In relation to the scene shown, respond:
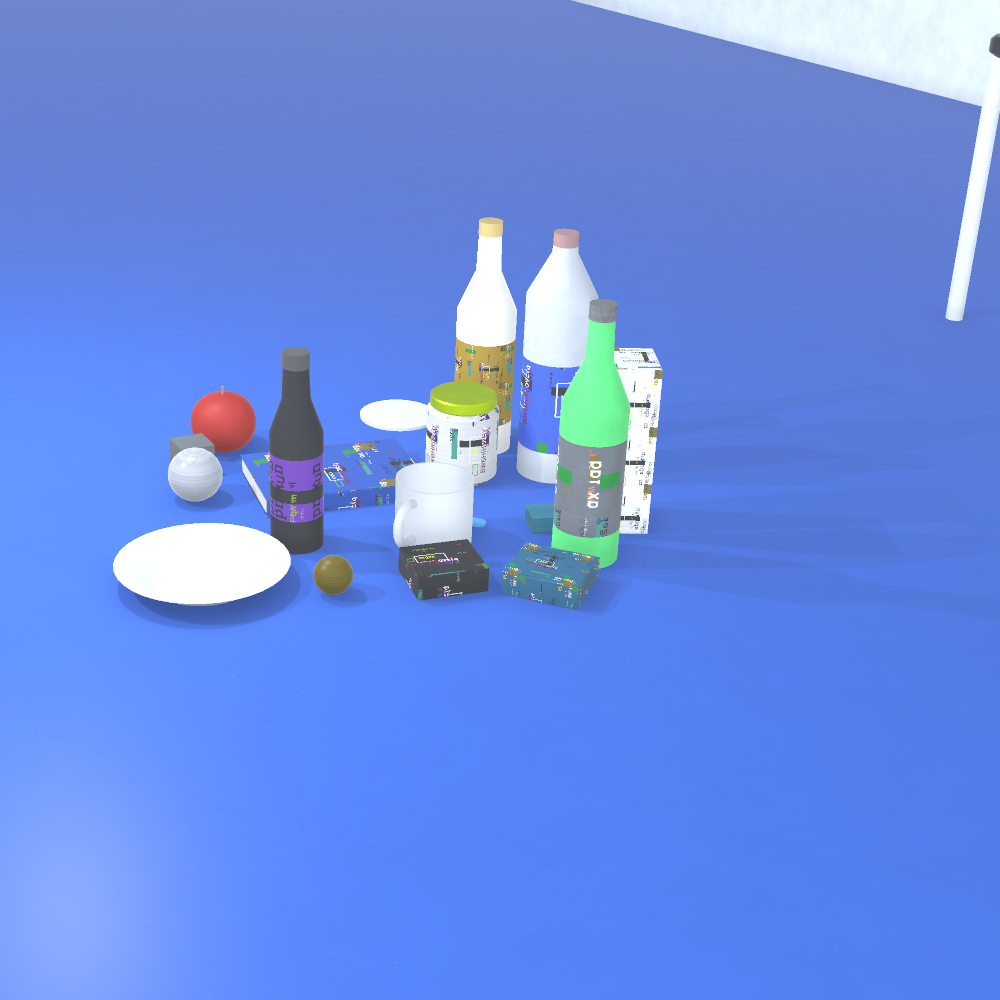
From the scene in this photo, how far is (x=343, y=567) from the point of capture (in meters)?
1.71

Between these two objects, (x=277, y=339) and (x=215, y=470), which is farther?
(x=277, y=339)

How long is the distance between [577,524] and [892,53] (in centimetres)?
327.6

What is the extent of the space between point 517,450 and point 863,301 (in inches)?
38.18

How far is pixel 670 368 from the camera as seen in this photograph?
7.921ft

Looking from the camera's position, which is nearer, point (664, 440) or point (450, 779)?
point (450, 779)

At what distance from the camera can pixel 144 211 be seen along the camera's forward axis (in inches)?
120.16

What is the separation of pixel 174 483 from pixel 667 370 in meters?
0.83

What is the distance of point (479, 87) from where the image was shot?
4.29 meters

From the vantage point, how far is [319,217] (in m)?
3.07

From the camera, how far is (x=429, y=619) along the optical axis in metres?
1.69

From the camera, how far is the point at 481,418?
1961 mm

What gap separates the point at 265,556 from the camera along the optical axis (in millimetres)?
1777

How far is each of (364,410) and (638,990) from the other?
114.4 centimetres

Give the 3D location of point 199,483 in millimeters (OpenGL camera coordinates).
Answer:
(-352, 19, -1888)

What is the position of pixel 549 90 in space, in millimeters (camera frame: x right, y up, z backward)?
(132, 1093, -4300)

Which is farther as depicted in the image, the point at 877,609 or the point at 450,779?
the point at 877,609
